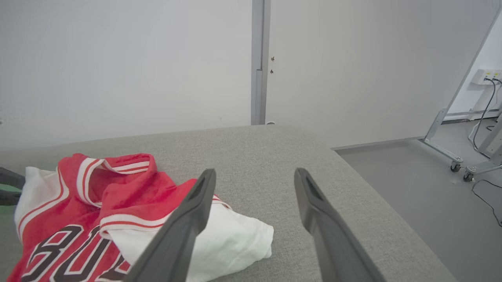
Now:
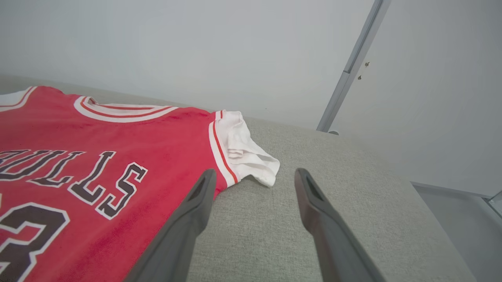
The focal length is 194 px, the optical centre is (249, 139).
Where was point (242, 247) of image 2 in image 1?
hidden
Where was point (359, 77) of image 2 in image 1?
[271, 71]
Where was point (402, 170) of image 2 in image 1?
[341, 138]
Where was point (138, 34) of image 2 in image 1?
[56, 86]
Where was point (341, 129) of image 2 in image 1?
[275, 118]
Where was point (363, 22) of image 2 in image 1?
[254, 27]
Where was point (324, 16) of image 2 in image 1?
[219, 30]
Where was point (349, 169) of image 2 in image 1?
[266, 148]
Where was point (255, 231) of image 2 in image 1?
hidden
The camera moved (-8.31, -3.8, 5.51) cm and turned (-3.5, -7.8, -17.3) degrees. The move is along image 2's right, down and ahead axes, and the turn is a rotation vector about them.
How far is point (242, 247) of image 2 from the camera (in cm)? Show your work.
Same point in image 1: hidden, so can't triangulate
Depth by eye ≈ 17.9 cm
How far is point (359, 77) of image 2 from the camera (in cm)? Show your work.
Same point in image 1: (271, 71)
Lens distortion: small
Corrected for the turn = (271, 71) rotated by (3.5, 7.8, 17.3) degrees = (321, 69)
Shift in x = 321 - 359 = -38 px
Pixels from centre = 321 - 249 = 72 px
Depth = (focal length · move right - pixels from centre · move ahead) / shift = (194 · (-8.31) - 72 · 5.51) / (-38) = (-1612.14 - 396.72) / (-38) = -2008.86 / (-38) = 52.9 cm
